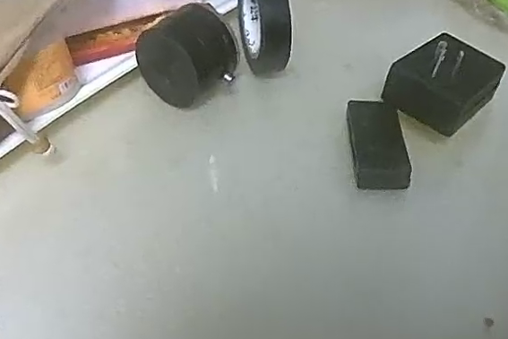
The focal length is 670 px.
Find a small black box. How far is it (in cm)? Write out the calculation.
Position in the image: (442, 81)
Endpoints: (400, 58), (484, 105)
Apparent span = sqrt((484 - 400)**2 + (105 - 58)**2) = 96 px
Physical span ~ 6.3 cm
Distance = focal length * physical span / apparent span = 670 * 6.3 / 96 = 44.0 cm
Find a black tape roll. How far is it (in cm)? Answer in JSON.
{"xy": [262, 13], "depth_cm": 40.6}
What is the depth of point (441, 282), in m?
0.354
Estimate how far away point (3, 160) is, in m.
0.376
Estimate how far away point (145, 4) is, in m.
0.452
